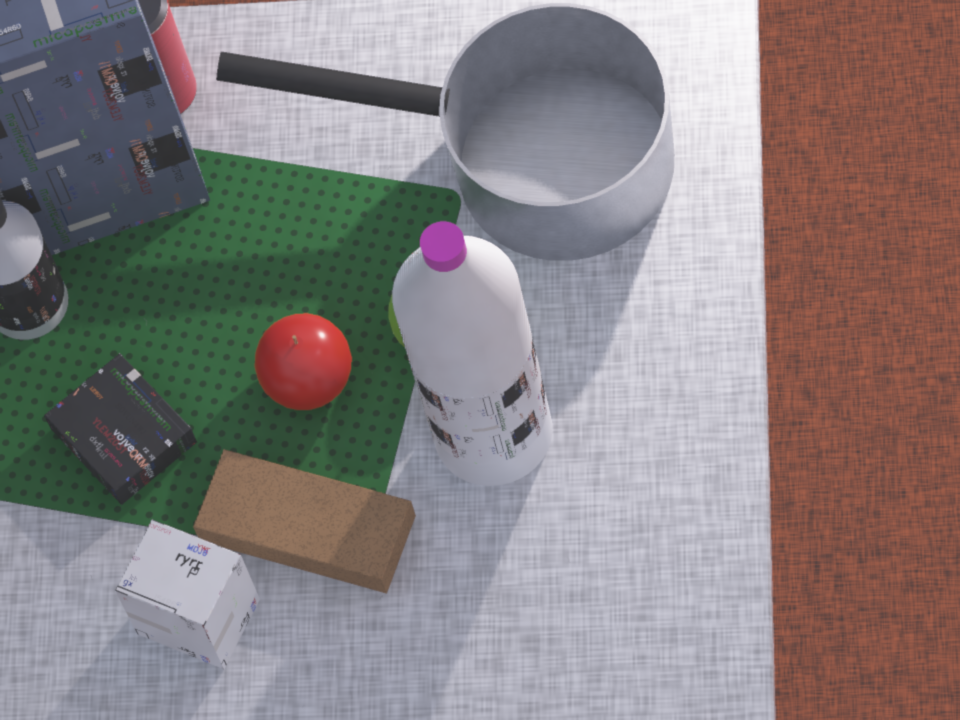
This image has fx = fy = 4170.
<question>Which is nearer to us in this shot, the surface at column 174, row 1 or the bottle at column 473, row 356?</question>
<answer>I'd say the bottle at column 473, row 356.</answer>
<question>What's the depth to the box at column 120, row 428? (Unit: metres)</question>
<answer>About 3.07 m.</answer>
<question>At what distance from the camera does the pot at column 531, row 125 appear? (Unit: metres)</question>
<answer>3.17 m.</answer>
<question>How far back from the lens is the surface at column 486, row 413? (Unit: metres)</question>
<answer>Its depth is about 2.94 m.</answer>
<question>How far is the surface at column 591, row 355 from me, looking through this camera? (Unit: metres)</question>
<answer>The camera is 3.08 m from the surface at column 591, row 355.</answer>
